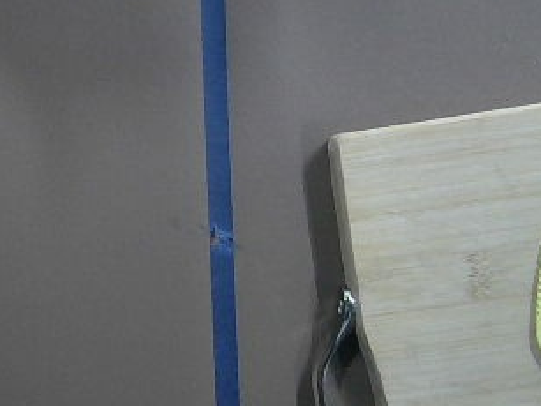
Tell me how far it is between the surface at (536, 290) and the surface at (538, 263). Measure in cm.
about 1.0 cm

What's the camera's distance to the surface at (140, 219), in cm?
about 33.2 cm

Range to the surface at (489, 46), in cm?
about 35.0 cm

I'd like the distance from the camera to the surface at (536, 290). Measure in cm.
about 33.9 cm

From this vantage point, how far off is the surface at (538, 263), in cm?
about 33.9 cm

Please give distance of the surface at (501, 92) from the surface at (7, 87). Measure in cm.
about 20.1 cm

